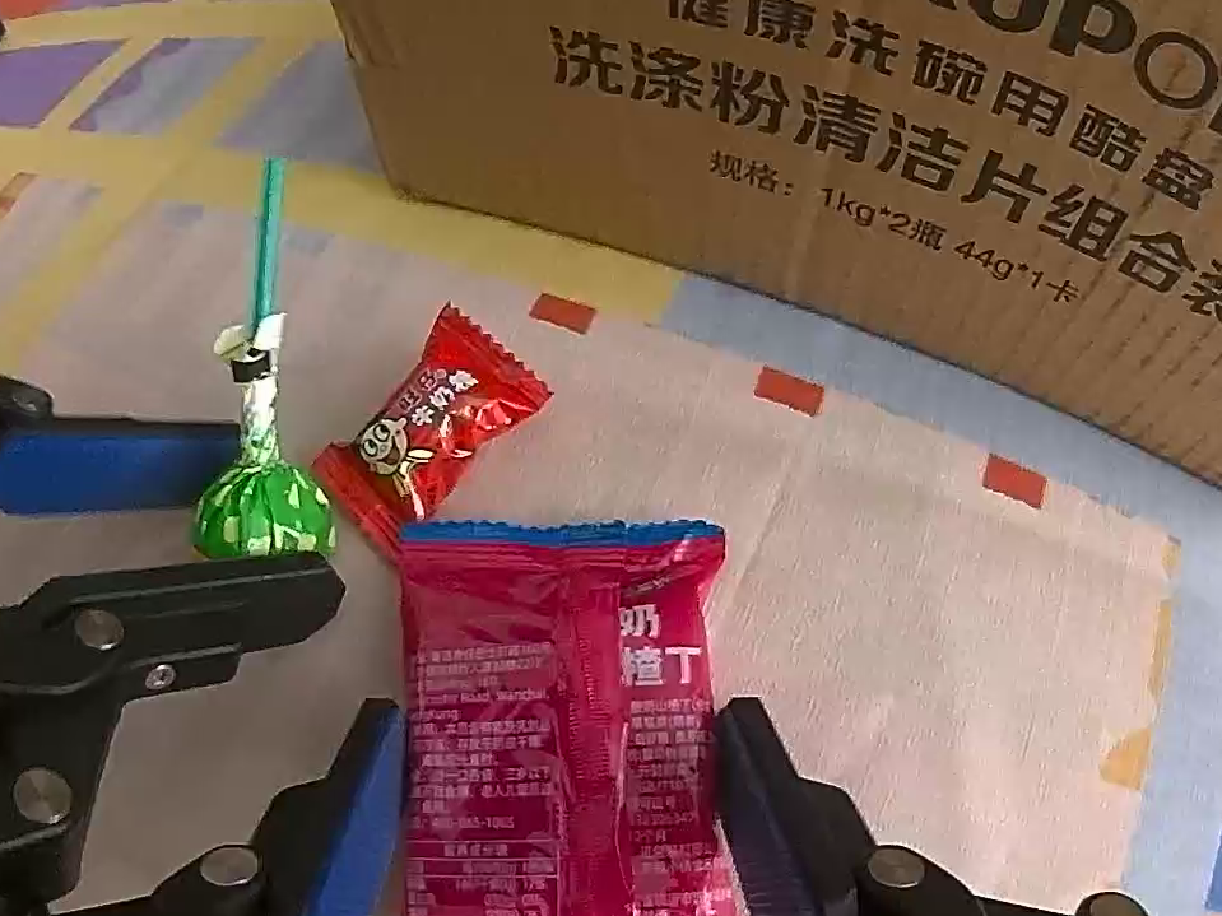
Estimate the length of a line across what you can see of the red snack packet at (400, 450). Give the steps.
True size ≈ 4.3 cm
Endpoints: (344, 509), (503, 346)
Size in the image = √((503 - 344)² + (509 - 346)²) = 228 px
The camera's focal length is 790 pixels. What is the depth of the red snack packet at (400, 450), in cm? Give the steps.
Distance = focal length · true size / size in the image = 790 · 4.3 / 228 = 14.9 cm
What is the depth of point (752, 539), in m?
0.141
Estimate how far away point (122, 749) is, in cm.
13.2
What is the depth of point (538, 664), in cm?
11.8
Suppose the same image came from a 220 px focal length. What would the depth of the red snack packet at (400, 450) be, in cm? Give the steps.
Distance = focal length · true size / size in the image = 220 · 4.3 / 228 = 4.1 cm
